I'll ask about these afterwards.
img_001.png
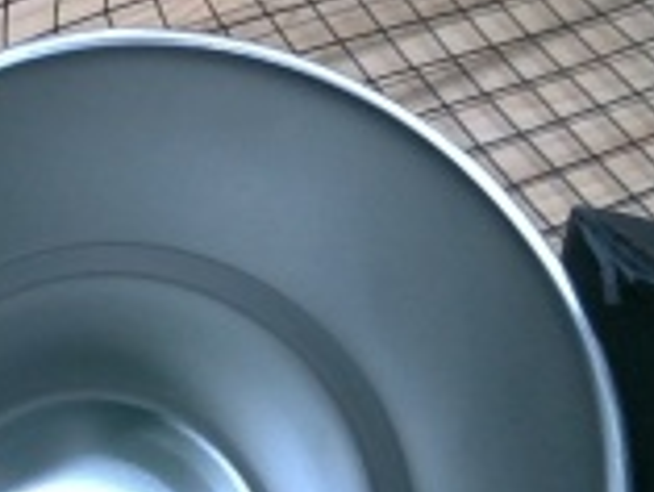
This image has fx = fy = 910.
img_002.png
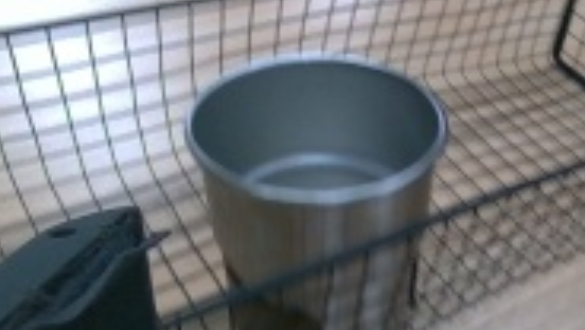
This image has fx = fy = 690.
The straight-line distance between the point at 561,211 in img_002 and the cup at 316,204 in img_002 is 17.6 centimeters.
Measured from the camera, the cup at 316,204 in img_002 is 18.2 centimeters away.
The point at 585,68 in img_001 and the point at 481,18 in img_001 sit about 2.9 centimeters from each other.
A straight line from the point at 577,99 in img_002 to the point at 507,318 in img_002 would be 17.6 centimeters long.
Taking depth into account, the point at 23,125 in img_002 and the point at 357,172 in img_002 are 18.1 centimeters apart.
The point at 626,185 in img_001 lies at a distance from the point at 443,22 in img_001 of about 6.0 centimeters.
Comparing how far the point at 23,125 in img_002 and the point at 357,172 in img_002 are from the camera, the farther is the point at 23,125 in img_002.
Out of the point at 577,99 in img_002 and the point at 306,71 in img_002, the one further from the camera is the point at 577,99 in img_002.
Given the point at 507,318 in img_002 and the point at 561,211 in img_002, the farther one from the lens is the point at 561,211 in img_002.
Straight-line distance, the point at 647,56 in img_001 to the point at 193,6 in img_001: 12.1 centimeters.
